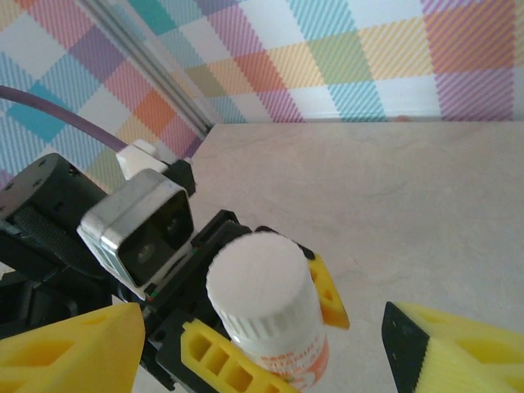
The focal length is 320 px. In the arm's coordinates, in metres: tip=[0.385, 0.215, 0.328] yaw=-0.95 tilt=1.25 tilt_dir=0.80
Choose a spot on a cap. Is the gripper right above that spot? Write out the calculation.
Cap: at (260, 278)
Spot straight below the gripper: below the picture
Offset right in the picture ~ -0.009 m
Offset up in the picture ~ 0.024 m
Picture right, in the arm's axes = (cos(yaw), sin(yaw)) = (cos(-0.95), sin(-0.95)) = (0.582, -0.813)
Picture up, in the arm's axes = (-sin(yaw), cos(yaw)) = (0.813, 0.582)
Move = offset right * picture right + offset up * picture up = -0.009 * (0.582, -0.813) + 0.024 * (0.813, 0.582) = (0.014, 0.021) m
New position = tip + move = (0.385, 0.215) + (0.014, 0.021) = (0.399, 0.236) m
Distance to move = sqrt(0.014**2 + 0.021**2) = 0.025 m
Lined up (within 0.02 m)? 0.025 >= 0.02, so no
